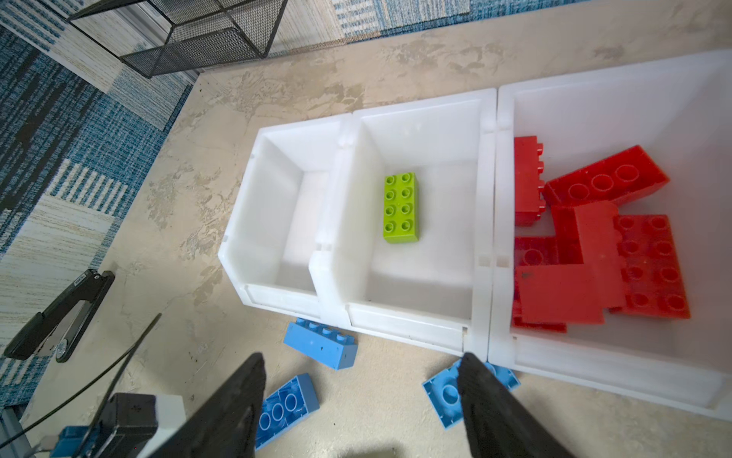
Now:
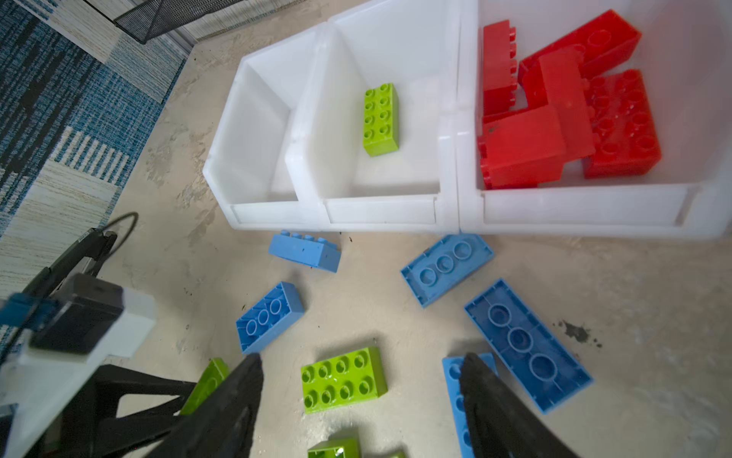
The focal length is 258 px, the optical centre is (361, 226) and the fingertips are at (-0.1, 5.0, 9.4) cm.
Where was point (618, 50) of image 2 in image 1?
[646, 190]
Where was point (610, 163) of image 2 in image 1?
[639, 312]
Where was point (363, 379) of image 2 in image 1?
out of view
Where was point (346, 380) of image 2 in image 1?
out of view
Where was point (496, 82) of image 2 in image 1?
[526, 206]
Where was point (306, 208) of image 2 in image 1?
[326, 307]
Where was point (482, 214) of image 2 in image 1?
[512, 355]
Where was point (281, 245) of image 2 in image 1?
[298, 338]
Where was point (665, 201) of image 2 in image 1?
[699, 386]
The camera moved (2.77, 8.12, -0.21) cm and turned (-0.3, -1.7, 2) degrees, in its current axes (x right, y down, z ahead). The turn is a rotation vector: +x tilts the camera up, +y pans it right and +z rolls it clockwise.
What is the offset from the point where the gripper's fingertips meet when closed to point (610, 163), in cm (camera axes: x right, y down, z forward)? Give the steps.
Same point in image 1: (639, 312)
Lens distortion: small
With the camera's turn undone = (639, 312) rotated by (0.3, 1.7, -2) degrees = (659, 303)
Parallax in y = 303 − 163 = 140 px
Pixels from centre = 303 − 226 = 77 px
Depth = (focal length × move down − pixels from centre × move ahead) ÷ parallax = (258 × 8.12 − 77 × (-0.21)) ÷ 140 = (2094.96 − (-16.17)) ÷ 140 = 2111.13 ÷ 140 = 15.1 cm
Right of the camera ≈ 14.6 cm
Down from the camera ≈ -3.5 cm
From the fingertips = (right, down, depth) − fingertips = (14.6, -3.5, 15.1) − (-0.1, 5.0, 9.4) = (14.7, -8.5, 5.7) cm
Is that point where the fingertips would close? no
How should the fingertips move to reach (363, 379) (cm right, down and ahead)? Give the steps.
Same point in image 1: out of view, so can't triangulate
Estimated depth ≈ 18.4 cm
Right of the camera ≈ 0.1 cm
Down from the camera ≈ 10.3 cm
From the fingertips = (right, down, depth) − fingertips = (0.1, 10.3, 18.4) − (-0.1, 5.0, 9.4) = (0.2, 5.3, 9.0) cm
Is that point where the fingertips would close? no
